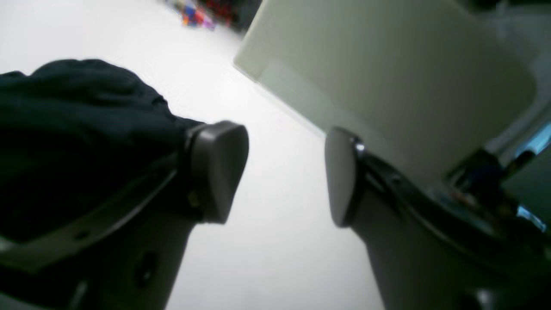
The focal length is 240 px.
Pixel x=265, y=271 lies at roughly 267mm from the camera.
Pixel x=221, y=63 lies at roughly 657mm from the camera.
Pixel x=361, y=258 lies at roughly 367mm from the camera.
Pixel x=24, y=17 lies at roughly 368mm from the camera.
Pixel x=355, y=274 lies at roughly 335mm from the camera.
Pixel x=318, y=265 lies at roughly 312mm from the camera.
